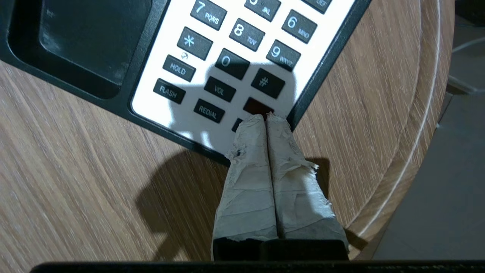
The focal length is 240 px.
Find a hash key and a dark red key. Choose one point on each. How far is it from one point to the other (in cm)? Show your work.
Hash key: pixel (267, 83), depth ≈ 11.8 cm
Dark red key: pixel (258, 107), depth ≈ 12.3 cm
Difference across the image ≈ 1.2 cm
Depth difference = 12.3 - 11.8 = 0.5 cm
Straight-line distance = √(difference across the image² + depth difference²) = √(1.2² + 0.5²) = 1.3 cm
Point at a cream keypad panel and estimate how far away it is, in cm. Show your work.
Pixel: (242, 64)
Edges: (163, 19), (306, 85)
Span in pixels = √((306 - 163)² + (85 - 19)²) = 157 px
True span ≈ 7.3 cm
Depth = focal length × true span / span in pixels = 240 × 7.3 / 157 = 11.2 cm
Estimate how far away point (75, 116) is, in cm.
15.1
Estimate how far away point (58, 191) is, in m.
0.158
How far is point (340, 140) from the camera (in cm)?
17.2
